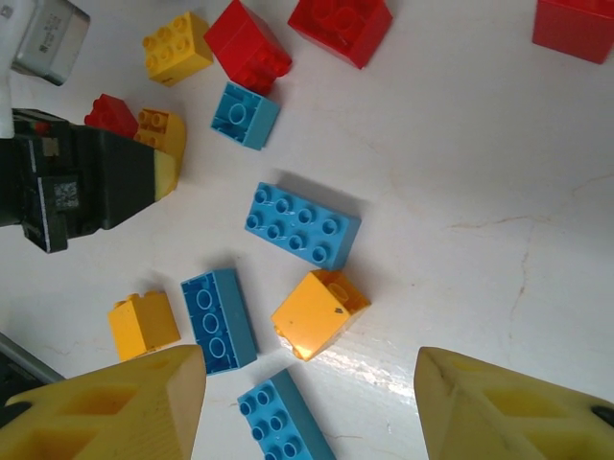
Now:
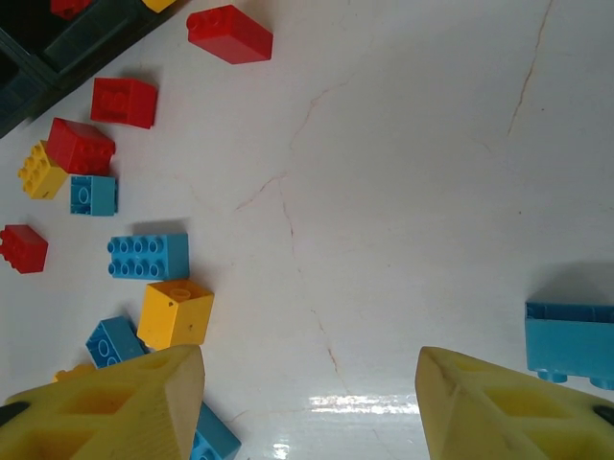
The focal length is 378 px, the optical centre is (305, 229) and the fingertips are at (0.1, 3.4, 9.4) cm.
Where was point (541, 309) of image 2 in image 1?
out of view
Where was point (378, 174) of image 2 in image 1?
out of view
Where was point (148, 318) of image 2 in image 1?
[295, 309]
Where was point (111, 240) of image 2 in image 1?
[261, 185]
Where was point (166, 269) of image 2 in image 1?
[332, 258]
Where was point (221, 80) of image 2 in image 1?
[497, 51]
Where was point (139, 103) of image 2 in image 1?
[371, 33]
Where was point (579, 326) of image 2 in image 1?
out of view
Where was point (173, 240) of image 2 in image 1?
[350, 225]
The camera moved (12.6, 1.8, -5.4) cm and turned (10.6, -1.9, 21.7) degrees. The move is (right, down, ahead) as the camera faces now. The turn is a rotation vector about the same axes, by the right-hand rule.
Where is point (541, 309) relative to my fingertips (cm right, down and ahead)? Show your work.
Match in image 1: out of view, so can't triangulate
Depth ≈ 15.8 cm
Right of the camera = (x − centre x) × depth / focal length = (541 − 305) × 15.8 / 378 = 9.9 cm
Down from the camera = (y − centre y) × depth / focal length = (309 − 229) × 15.8 / 378 = 3.3 cm
From the fingertips = (right, down, depth) − fingertips = (9.9, 3.3, 15.8) − (0.1, 3.4, 9.4) = (9.8, -0.1, 6.4) cm
Is that point where the fingertips would close? no
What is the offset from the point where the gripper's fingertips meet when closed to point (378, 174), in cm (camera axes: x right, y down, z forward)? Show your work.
Match in image 1: out of view, so can't triangulate
Depth ≈ 19.6 cm
Right of the camera = (x − centre x) × depth / focal length = (378 − 305) × 19.6 / 378 = 3.8 cm
Down from the camera = (y − centre y) × depth / focal length = (174 − 229) × 19.6 / 378 = -2.9 cm
From the fingertips = (right, down, depth) − fingertips = (3.8, -2.9, 19.6) − (0.1, 3.4, 9.4) = (3.7, -6.3, 10.2) cm
Is that point where the fingertips would close? no
